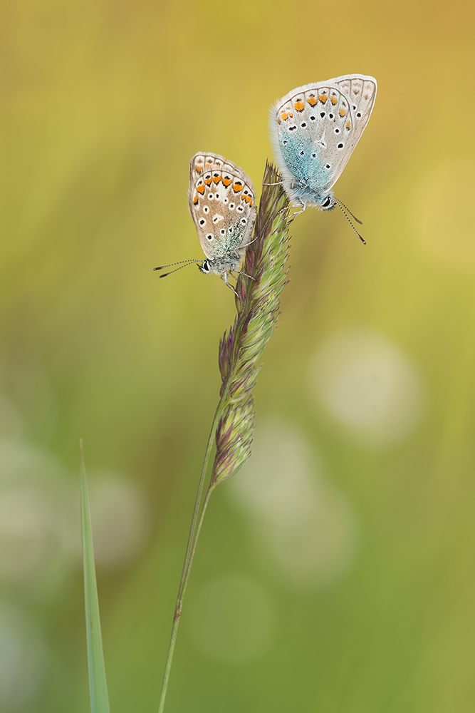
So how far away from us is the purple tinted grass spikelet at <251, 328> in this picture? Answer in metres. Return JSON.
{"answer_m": 0.061}

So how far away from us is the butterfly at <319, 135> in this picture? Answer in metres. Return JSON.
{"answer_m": 0.075}

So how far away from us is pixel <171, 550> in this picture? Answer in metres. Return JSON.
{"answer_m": 0.094}

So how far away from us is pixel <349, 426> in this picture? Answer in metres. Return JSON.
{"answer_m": 0.102}

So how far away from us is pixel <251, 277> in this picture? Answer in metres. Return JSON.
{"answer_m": 0.063}

